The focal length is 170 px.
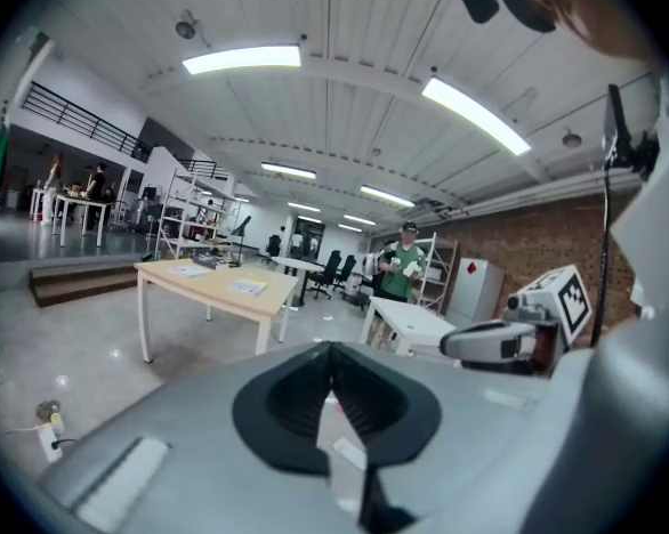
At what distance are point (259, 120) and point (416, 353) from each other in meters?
4.219

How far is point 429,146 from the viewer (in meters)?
1.941

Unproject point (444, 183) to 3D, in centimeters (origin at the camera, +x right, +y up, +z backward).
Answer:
(211.4, 157.0, -275.8)

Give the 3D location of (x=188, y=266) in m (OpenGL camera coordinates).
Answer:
(-1.058, -0.008, -1.022)

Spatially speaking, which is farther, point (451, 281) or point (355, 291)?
point (355, 291)

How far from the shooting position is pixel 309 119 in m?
1.949

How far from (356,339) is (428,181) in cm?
314.6

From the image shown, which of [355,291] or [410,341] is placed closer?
[410,341]

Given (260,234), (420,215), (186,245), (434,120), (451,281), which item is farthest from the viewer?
(260,234)

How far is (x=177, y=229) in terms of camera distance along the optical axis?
14.201ft

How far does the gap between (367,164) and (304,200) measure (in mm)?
2833

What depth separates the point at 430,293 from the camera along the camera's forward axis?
370.6 cm

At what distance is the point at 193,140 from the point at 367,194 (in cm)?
436.0

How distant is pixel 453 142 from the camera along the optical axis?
1.676 metres

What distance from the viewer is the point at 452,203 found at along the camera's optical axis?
312.5cm

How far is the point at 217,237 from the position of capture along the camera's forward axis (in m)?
3.732

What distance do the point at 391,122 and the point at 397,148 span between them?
22.31 inches

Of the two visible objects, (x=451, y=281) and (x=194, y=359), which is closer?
(x=194, y=359)

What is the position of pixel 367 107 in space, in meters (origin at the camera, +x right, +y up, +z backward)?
(0.408, 1.889, -1.565)

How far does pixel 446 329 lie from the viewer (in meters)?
1.138

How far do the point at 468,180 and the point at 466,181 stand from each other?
59 millimetres

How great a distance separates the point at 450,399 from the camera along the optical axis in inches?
1.94

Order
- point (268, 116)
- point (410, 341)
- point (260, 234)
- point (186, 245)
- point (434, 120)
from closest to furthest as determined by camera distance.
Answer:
point (410, 341)
point (434, 120)
point (268, 116)
point (186, 245)
point (260, 234)
